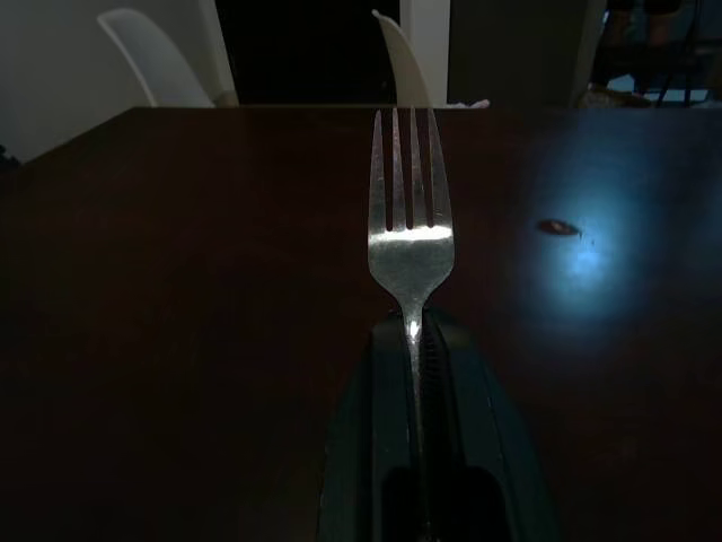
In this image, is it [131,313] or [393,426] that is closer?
[393,426]

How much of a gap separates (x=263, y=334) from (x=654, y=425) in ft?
0.755

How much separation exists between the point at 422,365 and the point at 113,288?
0.329 m

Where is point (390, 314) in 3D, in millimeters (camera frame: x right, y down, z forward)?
(6, 11, 100)

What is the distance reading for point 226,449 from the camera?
23.7 centimetres

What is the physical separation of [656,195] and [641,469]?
12.09 inches

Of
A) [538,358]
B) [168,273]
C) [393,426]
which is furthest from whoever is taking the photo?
[168,273]

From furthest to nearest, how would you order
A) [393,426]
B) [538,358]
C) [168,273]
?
[168,273] > [538,358] > [393,426]

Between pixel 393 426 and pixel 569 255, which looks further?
pixel 569 255

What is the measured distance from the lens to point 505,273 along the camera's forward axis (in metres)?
0.339

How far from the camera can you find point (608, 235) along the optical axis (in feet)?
1.241

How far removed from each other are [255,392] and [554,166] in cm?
39.9

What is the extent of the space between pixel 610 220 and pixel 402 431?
0.393 metres

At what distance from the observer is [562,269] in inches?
13.48

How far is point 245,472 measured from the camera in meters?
0.227

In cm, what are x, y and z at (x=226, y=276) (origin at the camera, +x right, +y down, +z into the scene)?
(-10.7, 0.9, 36.4)

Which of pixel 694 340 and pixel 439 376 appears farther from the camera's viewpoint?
pixel 694 340

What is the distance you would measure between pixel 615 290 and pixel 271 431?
248 millimetres

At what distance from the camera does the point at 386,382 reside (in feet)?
0.261

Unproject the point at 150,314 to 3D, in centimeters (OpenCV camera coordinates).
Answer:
(-15.1, 3.6, 32.8)

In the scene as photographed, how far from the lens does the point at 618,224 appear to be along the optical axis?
0.393 meters

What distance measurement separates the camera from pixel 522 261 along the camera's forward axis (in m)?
0.352

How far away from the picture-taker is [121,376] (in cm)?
28.1
